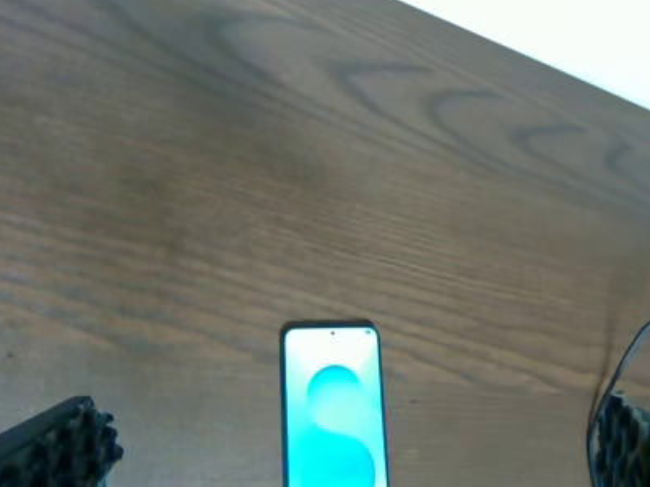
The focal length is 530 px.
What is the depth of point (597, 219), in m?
0.552
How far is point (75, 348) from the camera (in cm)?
31.2
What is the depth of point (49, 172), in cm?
32.9
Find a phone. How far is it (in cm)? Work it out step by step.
Position in the image: (332, 387)
Endpoints: (284, 431), (386, 428)
Span in the image = √((386 - 284)² + (431 - 428)²) = 102 px
Real span ≈ 7.4 cm
Distance = focal length · real span / span in the image = 530 · 7.4 / 102 = 38.5 cm
